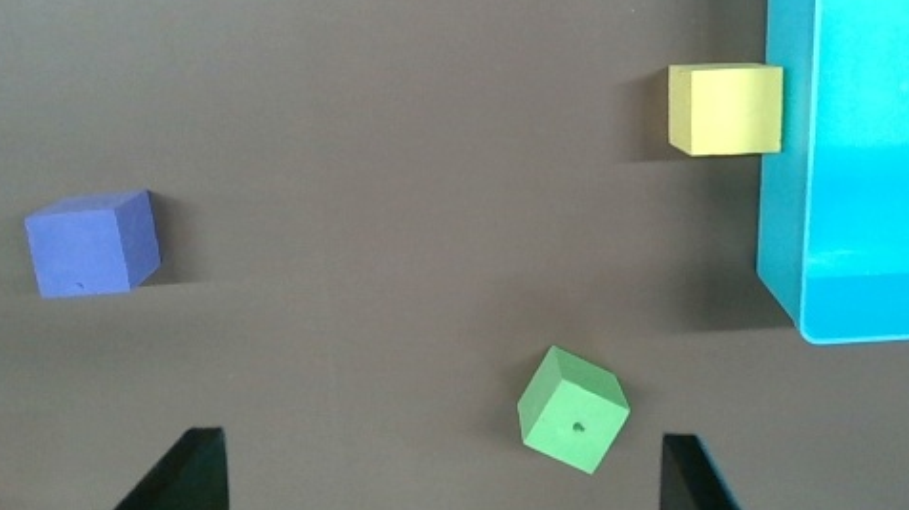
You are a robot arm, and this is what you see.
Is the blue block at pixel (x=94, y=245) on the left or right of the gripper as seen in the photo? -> left
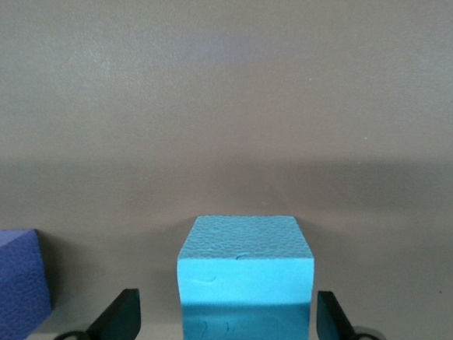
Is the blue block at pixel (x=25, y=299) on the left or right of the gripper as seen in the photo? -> left
